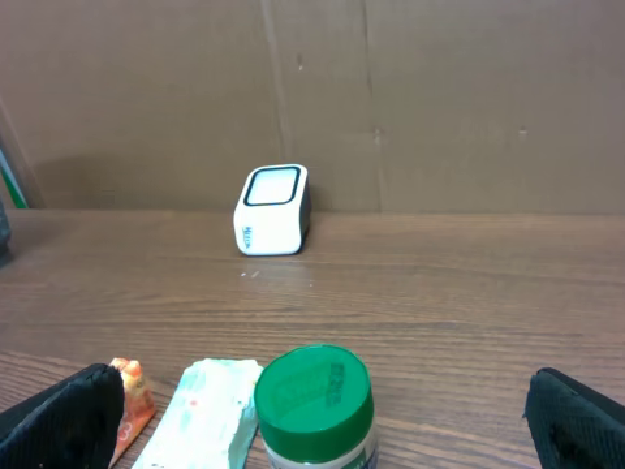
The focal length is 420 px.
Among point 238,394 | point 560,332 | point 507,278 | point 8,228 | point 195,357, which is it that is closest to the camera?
point 238,394

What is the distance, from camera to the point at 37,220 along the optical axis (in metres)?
0.85

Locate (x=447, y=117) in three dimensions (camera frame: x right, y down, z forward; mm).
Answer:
(180, -155, 554)

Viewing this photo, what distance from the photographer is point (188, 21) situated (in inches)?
24.83

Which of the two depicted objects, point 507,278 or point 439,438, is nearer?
point 439,438

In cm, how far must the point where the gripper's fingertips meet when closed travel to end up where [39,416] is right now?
5.4

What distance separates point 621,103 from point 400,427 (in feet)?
1.49

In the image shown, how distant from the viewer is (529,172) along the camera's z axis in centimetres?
54.7

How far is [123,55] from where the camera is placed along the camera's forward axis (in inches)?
27.67

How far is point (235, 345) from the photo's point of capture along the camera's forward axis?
16.09 inches

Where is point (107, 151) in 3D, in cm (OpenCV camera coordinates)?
(-39.1, -15.8, 81.7)

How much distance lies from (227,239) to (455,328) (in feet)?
1.22

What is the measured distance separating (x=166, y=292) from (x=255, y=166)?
0.27 meters

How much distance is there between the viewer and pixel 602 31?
45.3 cm

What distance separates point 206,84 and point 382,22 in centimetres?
29.1

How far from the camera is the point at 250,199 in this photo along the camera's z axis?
1.882 feet

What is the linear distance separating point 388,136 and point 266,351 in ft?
1.16

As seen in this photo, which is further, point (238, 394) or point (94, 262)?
point (94, 262)

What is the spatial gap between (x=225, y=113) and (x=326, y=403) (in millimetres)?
555

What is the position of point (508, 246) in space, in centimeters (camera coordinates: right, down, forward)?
(23.7, 1.5, 50.0)

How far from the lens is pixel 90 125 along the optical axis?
802 mm

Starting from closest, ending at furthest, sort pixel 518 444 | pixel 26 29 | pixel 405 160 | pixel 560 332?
pixel 518 444 → pixel 560 332 → pixel 405 160 → pixel 26 29

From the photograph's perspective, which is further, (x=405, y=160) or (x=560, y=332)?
(x=405, y=160)

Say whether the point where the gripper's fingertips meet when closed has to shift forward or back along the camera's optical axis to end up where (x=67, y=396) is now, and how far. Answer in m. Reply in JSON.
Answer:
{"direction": "back", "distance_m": 0.017}

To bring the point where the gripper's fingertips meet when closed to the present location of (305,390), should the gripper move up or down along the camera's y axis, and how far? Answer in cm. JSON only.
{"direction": "down", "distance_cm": 5.1}

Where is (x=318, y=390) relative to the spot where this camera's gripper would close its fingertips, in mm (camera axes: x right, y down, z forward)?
(0, 51, 137)

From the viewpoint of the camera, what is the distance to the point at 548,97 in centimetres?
50.0
